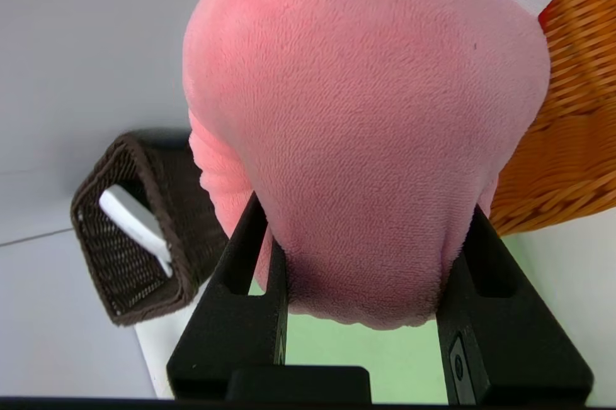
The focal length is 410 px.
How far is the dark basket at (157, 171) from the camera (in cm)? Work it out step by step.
Real size ~ 19.8 cm
Opposite edges: (113, 142), (179, 308)
Apparent size = sqrt((179 - 113)**2 + (308 - 142)**2) = 179 px
Distance from the camera = focal length * real size / apparent size = 410 * 19.8 / 179 = 45.4 cm
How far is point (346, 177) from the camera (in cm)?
8.0
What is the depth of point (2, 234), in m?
0.663
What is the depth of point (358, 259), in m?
0.088
